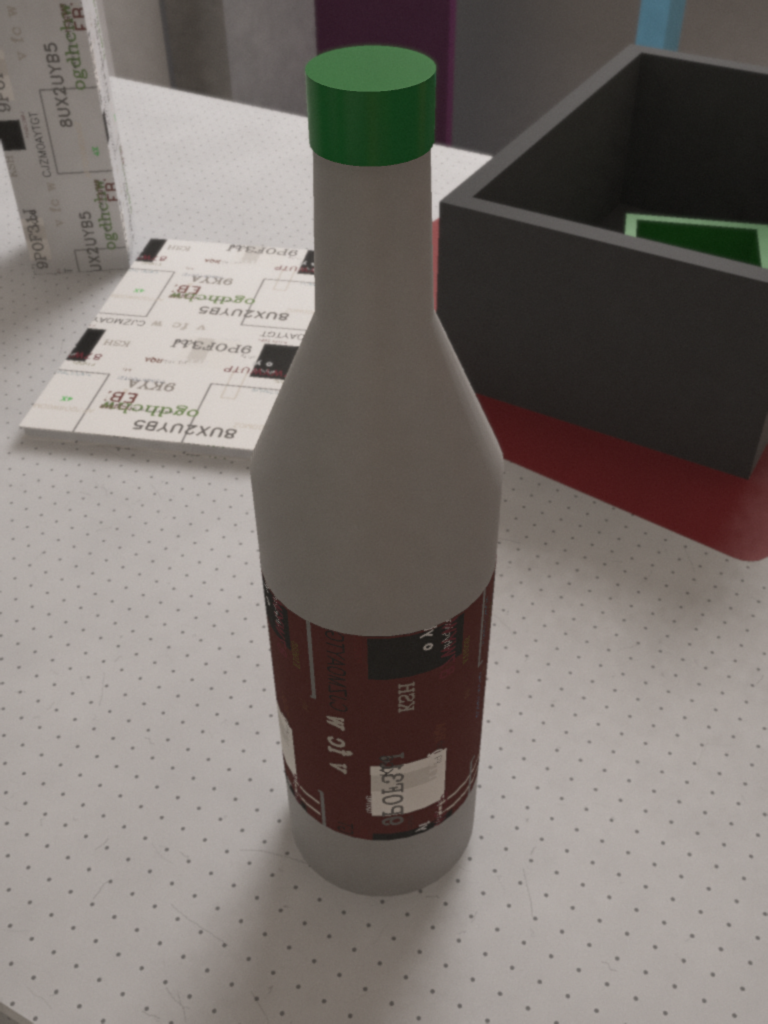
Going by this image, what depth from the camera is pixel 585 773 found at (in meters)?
0.458

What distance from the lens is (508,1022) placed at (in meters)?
0.380

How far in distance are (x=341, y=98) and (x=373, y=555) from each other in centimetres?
11.9

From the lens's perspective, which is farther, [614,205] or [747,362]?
[614,205]

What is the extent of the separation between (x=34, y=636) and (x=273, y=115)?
65.6 cm

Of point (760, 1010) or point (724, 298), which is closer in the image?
point (760, 1010)

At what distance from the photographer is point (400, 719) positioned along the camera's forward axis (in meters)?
0.344

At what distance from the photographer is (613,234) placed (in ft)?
1.865

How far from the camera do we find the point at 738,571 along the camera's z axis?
0.549 m

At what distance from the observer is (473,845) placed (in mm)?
433

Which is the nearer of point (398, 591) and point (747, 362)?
point (398, 591)

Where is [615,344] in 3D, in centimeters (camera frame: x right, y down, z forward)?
(12.8, -9.3, 59.5)

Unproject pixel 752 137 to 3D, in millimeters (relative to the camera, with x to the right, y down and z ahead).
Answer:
(266, -270, 774)

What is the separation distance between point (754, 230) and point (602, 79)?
0.148 meters

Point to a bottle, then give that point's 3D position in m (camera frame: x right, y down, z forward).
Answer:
(377, 506), at (-0.002, -0.001, 0.289)

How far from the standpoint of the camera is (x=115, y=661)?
507mm

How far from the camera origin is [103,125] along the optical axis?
718 millimetres

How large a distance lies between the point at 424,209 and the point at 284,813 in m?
0.275
